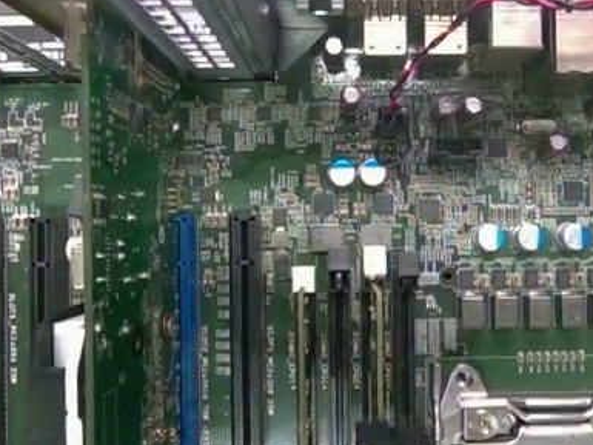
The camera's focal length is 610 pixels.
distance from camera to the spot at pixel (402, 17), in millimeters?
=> 177 millimeters
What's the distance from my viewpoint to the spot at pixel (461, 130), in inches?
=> 7.5 inches
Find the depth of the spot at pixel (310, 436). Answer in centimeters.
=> 19.1 centimeters
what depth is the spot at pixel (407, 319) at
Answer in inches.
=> 7.5 inches
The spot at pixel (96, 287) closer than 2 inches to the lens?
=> no
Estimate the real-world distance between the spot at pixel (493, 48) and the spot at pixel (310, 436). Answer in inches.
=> 5.0 inches
